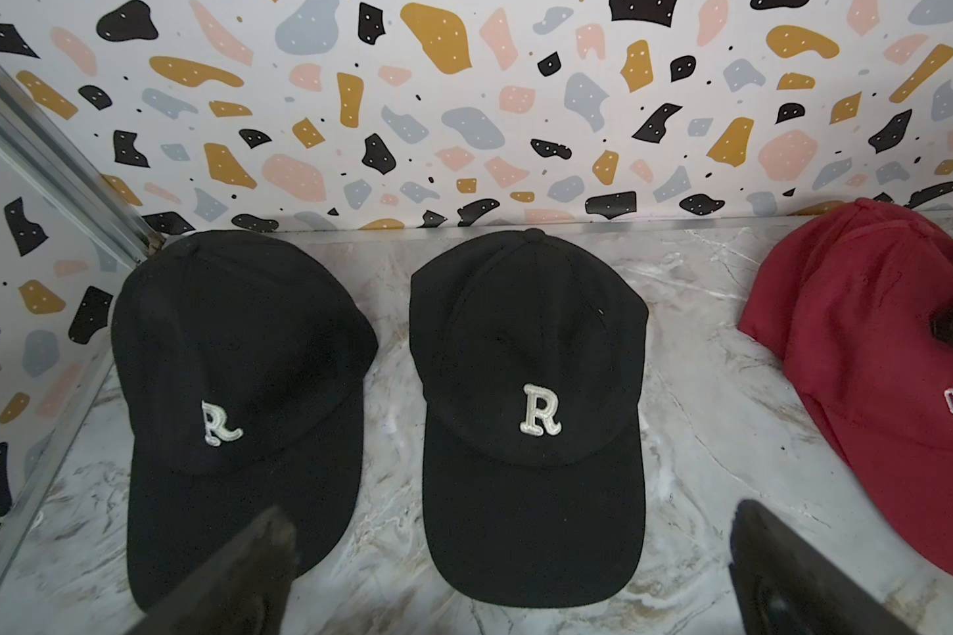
If I want to set a napkin beside the red cap located at (934, 423) on the side away from the black cap located at (526, 317), which side of the red cap located at (934, 423) is that in the image, right or left?
Right.
Imagine wiping the image blank with a sideways stroke beginning at the left border. Does the red cap located at (934, 423) vanish ahead of the centre point?
No.
